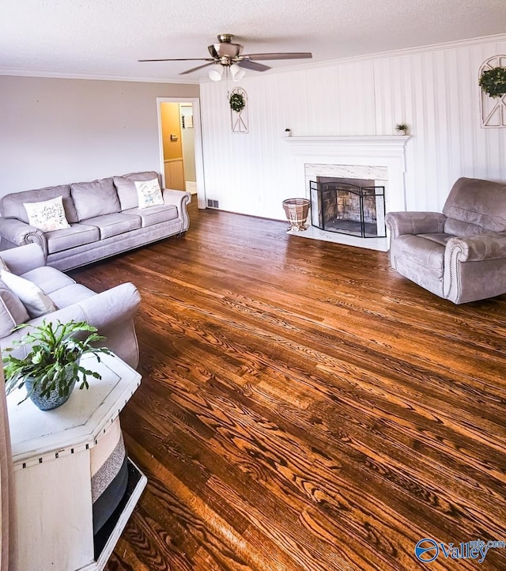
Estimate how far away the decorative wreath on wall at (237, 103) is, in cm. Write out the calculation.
Edges: (237, 93), (237, 112)
Physical size ≈ 33.4 cm
Apparent size = 112 − 93 = 19 px
Focal length ≈ 420 px
Distance = focal length × physical size ÷ apparent size = 420 × 33.4 ÷ 19 = 738.3 cm
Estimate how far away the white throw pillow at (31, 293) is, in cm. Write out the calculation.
Edges: (2, 268), (40, 316)
Physical size ≈ 35.4 cm
Apparent size = √((40 − 2)² + (316 − 268)²) = 61 px
Distance = focal length × physical size ÷ apparent size = 420 × 35.4 ÷ 61 = 243.7 cm
